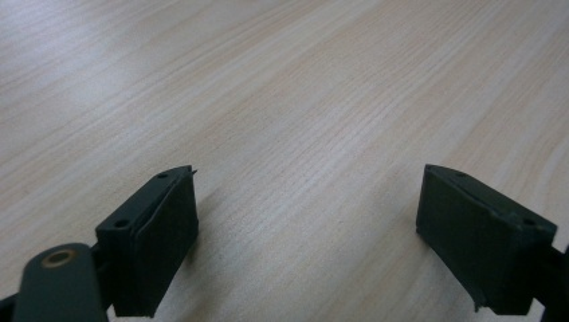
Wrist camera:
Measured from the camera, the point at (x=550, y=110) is 133 mm away.
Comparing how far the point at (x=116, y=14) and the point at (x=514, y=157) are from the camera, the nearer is the point at (x=514, y=157).
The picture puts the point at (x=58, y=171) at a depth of 115 mm.
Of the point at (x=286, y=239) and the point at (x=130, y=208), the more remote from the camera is the point at (x=286, y=239).
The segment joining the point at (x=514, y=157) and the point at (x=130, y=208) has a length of 142 mm.
